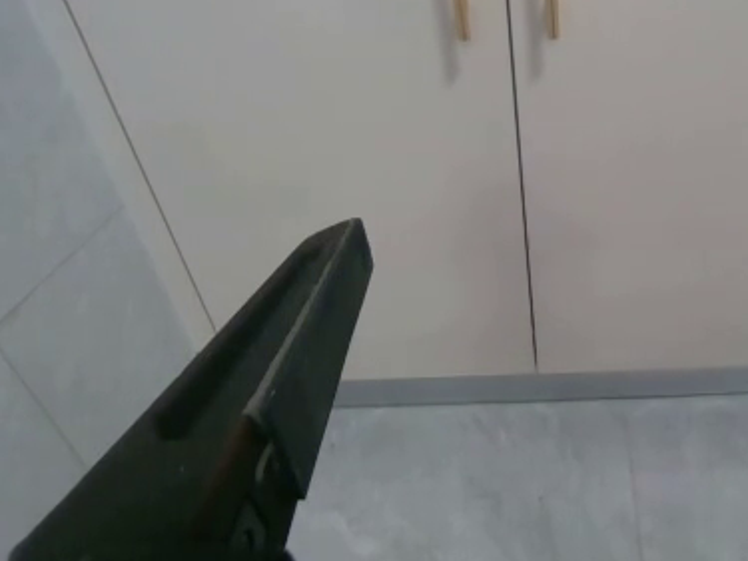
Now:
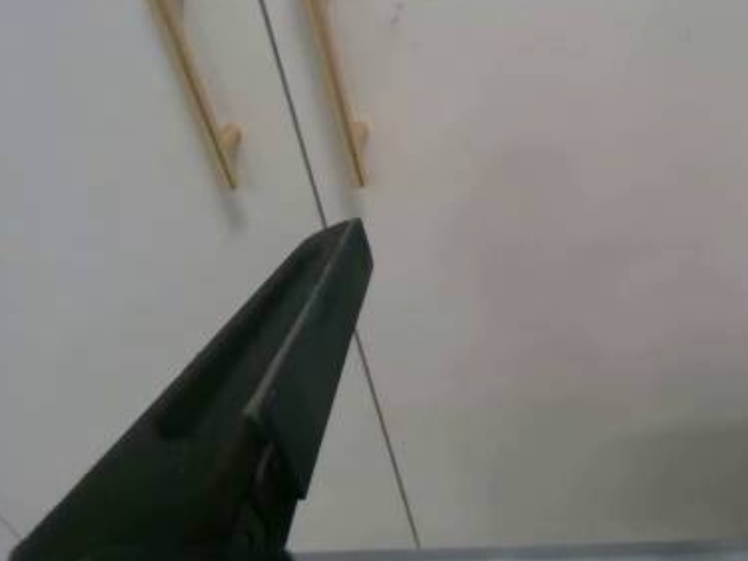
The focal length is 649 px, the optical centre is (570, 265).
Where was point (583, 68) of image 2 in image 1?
out of view
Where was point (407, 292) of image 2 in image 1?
[571, 134]
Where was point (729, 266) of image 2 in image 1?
out of view
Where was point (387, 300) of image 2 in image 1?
[555, 141]
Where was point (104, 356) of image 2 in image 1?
[340, 188]
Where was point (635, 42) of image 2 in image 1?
out of view
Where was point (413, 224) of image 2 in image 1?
[584, 79]
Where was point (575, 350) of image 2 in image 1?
[682, 186]
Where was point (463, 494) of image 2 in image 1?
[580, 320]
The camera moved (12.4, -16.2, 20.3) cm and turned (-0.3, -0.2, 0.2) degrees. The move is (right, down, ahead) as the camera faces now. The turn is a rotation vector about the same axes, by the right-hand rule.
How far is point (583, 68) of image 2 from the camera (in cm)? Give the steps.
Match in image 1: out of view, so can't triangulate
Estimated depth ≈ 38.1 cm
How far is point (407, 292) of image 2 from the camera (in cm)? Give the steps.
Match in image 1: (571, 134)
Lens distortion: small
With the camera's turn undone = (571, 134) rotated by (0.3, 0.2, -0.2) degrees = (573, 130)
Shift in x = 573 - 407 = 166 px
Pixels from centre = 573 - 570 = 3 px
Depth = (focal length * move right - pixels from centre * move ahead) / shift = (649 * 12.4 - 3 * 20.3) / 166 = (8047.6 - 60.9) / 166 = 7986.7 / 166 = 48.1 cm
